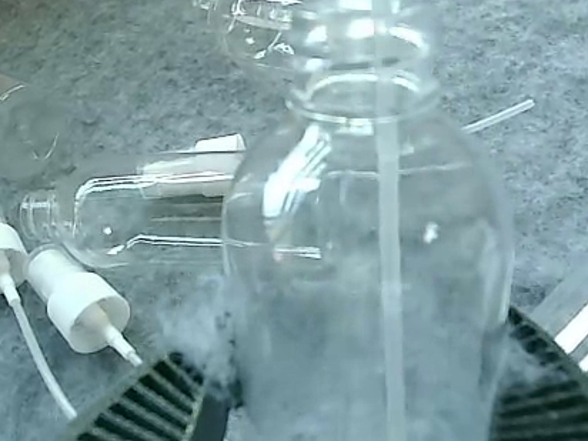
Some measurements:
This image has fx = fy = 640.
**quick check: the spot at pixel (156,337) or the spot at pixel (157,396) closer to cam?**
spot at pixel (157,396)

**From where this photo was taken, how far away is the spot at pixel (445,74)? I need it in inches.**
10.9

**I want to know how far the spot at pixel (234,37) is from the camera. I need it in inches.**
11.6

**Which is the far one, the spot at pixel (32,221) or the spot at pixel (434,361)?**
spot at pixel (32,221)

**Give me the depth of the spot at pixel (201,144). I need it in inches.**
9.9

